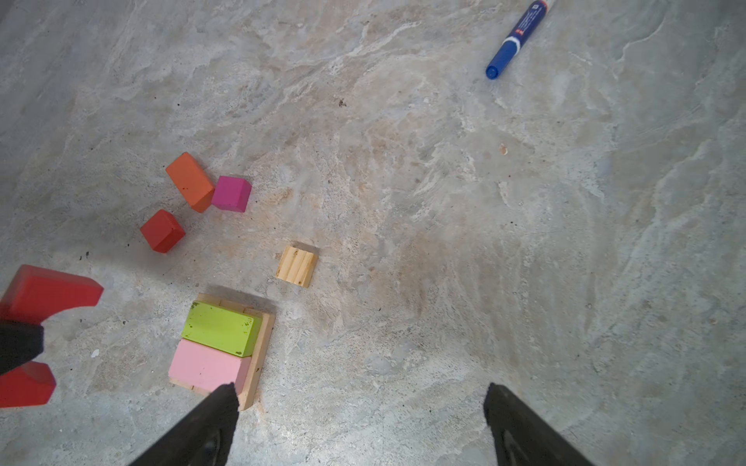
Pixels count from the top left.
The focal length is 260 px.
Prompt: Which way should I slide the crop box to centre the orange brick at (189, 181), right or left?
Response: Left.

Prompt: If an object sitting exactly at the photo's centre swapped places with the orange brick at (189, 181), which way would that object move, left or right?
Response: Left.

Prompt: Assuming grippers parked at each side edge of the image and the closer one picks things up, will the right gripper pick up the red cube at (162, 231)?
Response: No.

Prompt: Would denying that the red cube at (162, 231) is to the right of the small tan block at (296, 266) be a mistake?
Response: No.

